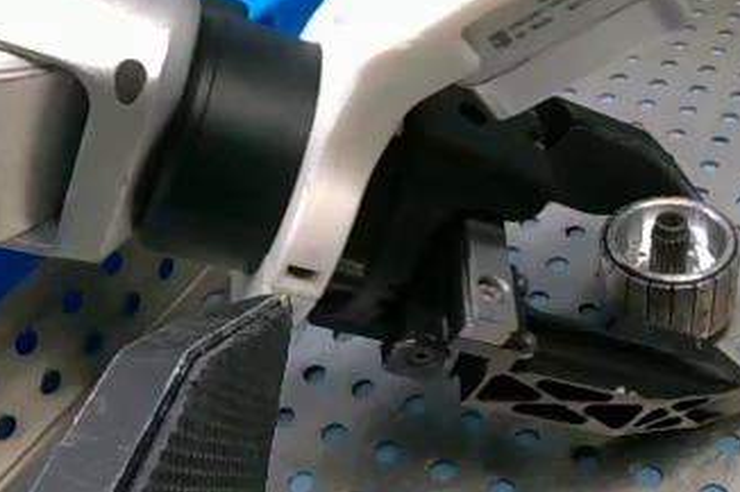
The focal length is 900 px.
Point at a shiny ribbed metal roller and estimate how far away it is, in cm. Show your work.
Pixel: (670, 250)
Edges: (603, 256), (736, 273)
Size in pixels = √((736 − 603)² + (273 − 256)²) = 134 px
True size ≈ 3.2 cm
Depth = focal length × true size / size in pixels = 900 × 3.2 / 134 = 21.5 cm
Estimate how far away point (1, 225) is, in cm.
13.9
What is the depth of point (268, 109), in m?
0.15
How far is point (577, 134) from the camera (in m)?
0.23
